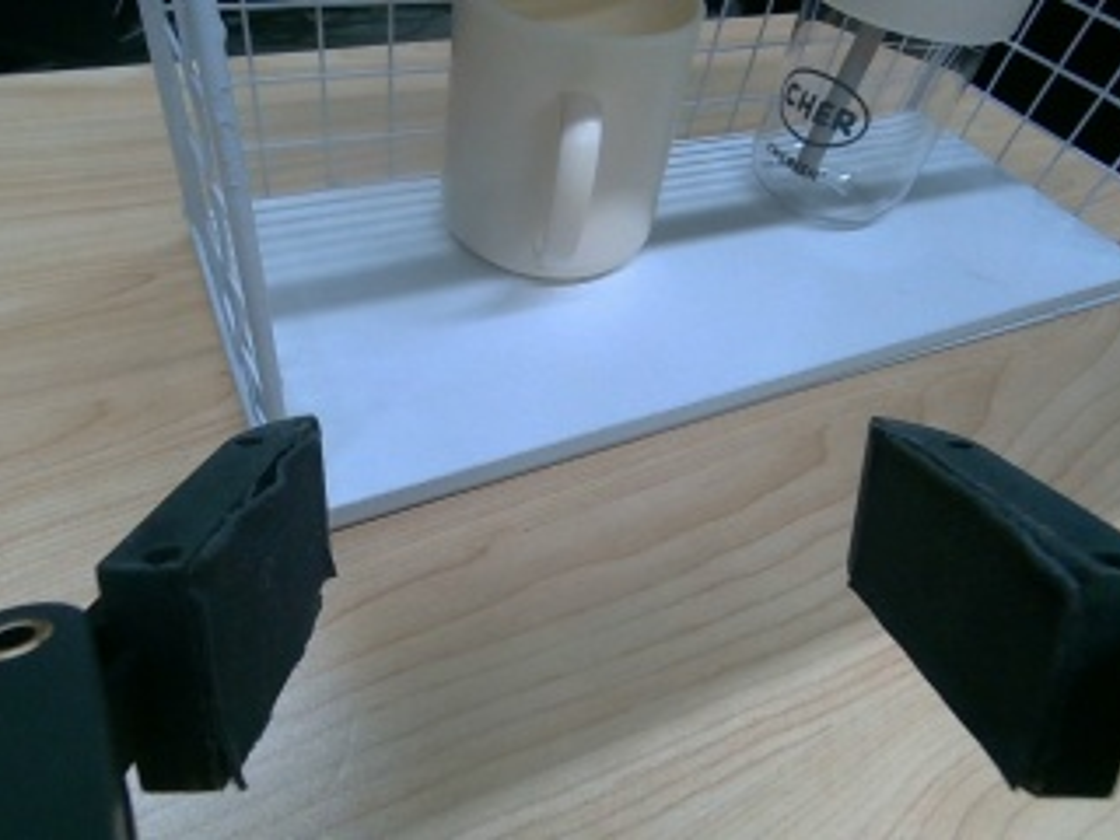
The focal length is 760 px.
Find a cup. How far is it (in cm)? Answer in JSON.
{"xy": [568, 64], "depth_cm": 22.3}
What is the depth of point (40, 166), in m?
0.322
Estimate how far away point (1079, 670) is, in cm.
6.6
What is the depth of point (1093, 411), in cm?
30.2
